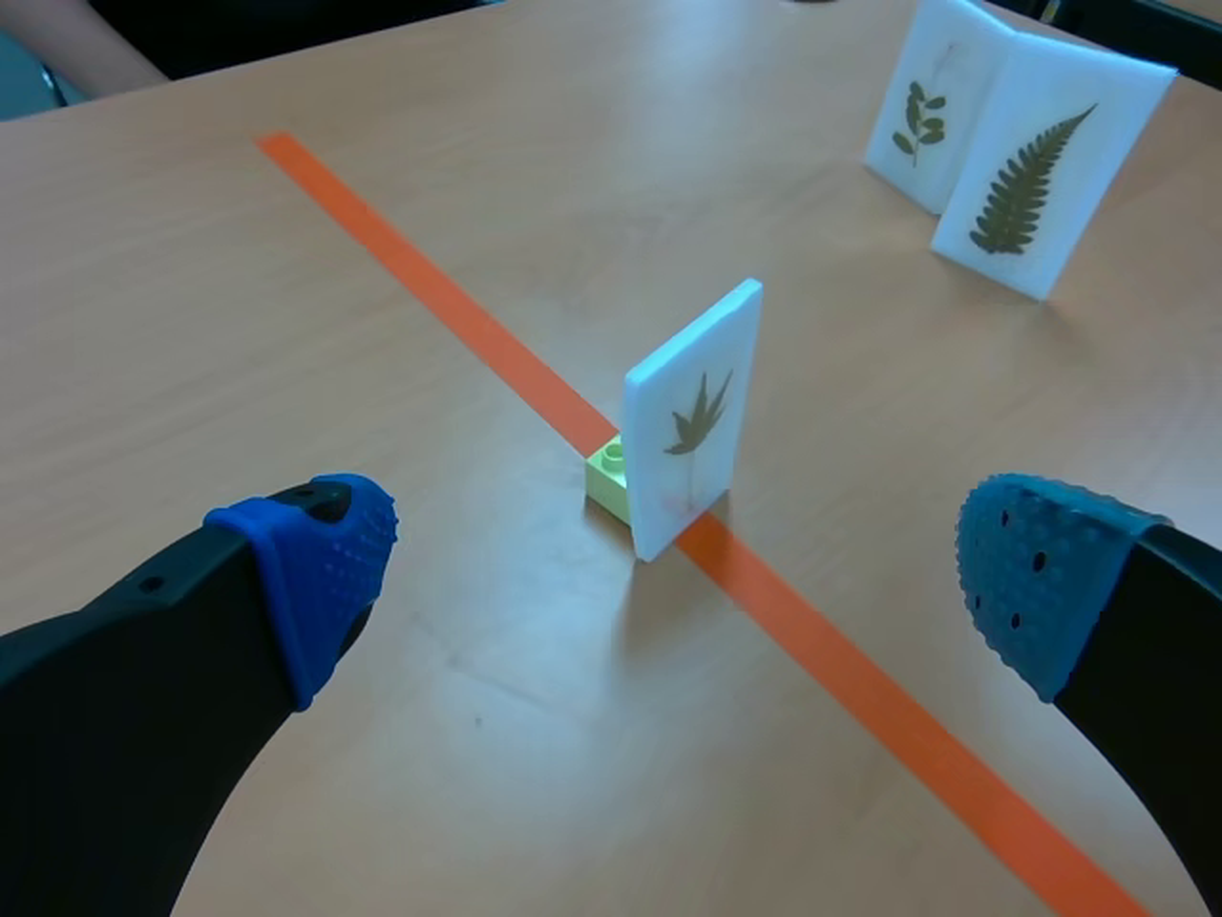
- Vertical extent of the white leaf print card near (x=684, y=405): 9.0 centimeters
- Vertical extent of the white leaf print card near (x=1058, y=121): 9.9 centimeters
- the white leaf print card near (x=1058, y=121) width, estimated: 6.2 centimeters
